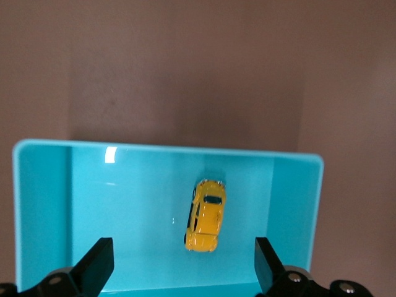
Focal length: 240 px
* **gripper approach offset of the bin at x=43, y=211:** 10 centimetres
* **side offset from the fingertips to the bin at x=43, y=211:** Left: 16 centimetres
